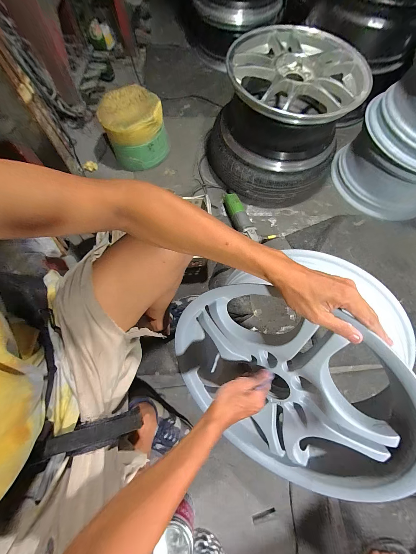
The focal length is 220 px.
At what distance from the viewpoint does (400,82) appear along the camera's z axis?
0.747 metres

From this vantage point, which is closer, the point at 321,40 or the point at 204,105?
the point at 321,40

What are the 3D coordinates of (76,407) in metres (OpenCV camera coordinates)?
(-0.206, 0.206, 0.345)

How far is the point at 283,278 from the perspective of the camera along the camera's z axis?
28.2 centimetres

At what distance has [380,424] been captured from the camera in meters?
0.341

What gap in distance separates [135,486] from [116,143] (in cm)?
108.5

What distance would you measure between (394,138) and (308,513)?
4.162 ft

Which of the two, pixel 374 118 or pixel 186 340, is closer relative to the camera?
pixel 186 340

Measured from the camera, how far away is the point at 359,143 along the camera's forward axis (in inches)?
36.71

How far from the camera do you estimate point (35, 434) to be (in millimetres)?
263

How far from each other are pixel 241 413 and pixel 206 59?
1866mm

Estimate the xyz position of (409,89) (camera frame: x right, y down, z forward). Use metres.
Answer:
(0.660, -0.616, 0.718)

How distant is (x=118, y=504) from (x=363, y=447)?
1.226 feet

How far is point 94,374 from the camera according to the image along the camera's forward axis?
1.245 feet

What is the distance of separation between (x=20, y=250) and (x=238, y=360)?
2.145ft

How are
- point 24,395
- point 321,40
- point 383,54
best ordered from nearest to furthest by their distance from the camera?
point 24,395 → point 321,40 → point 383,54

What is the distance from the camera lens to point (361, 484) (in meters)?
0.385

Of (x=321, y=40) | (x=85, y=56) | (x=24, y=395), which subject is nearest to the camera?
(x=24, y=395)

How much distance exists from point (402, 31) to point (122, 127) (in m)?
1.130

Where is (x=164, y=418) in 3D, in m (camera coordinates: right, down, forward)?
(-0.117, 0.383, 0.594)

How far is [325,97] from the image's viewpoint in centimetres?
79.0

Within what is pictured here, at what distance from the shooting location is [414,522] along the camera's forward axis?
1.919 feet

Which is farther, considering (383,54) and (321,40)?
(383,54)
